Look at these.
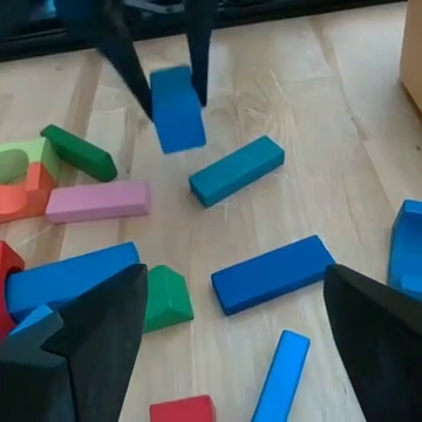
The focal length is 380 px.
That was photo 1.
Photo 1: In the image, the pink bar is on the left.
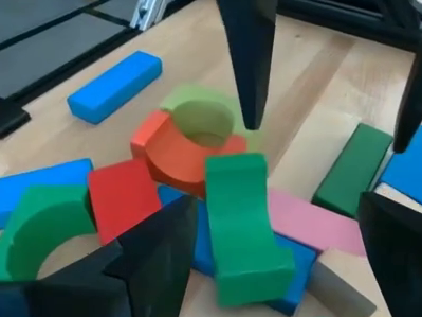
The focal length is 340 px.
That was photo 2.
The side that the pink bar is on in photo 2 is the right.
